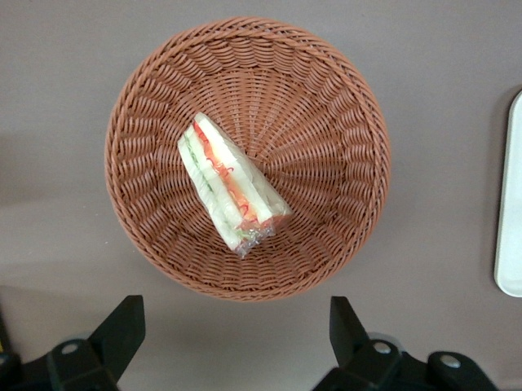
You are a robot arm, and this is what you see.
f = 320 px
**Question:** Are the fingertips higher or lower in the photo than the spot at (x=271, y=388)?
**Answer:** In the photo, the fingertips appear higher than the spot at (x=271, y=388).

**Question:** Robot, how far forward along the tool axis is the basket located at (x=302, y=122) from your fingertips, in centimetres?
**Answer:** About 20.5 cm along the axis.

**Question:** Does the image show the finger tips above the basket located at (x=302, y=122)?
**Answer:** No.

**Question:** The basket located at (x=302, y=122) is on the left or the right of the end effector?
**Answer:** Right.

